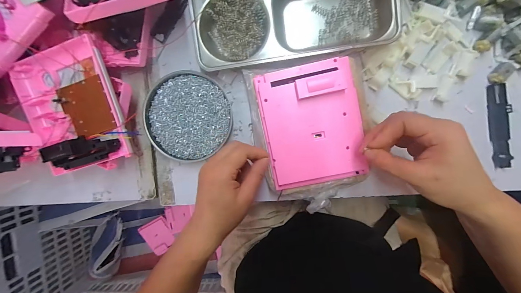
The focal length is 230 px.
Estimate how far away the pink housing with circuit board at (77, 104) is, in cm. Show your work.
Edges: (54, 46), (101, 165)
Physical size ≈ 17.8 cm
Apparent size = √((101 - 54)² + (165 - 46)²) = 128 px
Depth = focal length · physical size / apparent size = 230 · 17.8 / 128 = 32.0 cm
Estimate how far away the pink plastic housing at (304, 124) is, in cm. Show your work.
Edges: (303, 64), (324, 183)
Physical size ≈ 15.8 cm
Apparent size = √((324 - 303)² + (183 - 64)²) = 121 px
Depth = focal length · physical size / apparent size = 230 · 15.8 / 121 = 30.0 cm
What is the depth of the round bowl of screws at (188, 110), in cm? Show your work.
Edges: (187, 70), (187, 161)
Physical size ≈ 14.1 cm
Apparent size = 161 - 70 = 91 px
Depth = focal length · physical size / apparent size = 230 · 14.1 / 91 = 35.6 cm
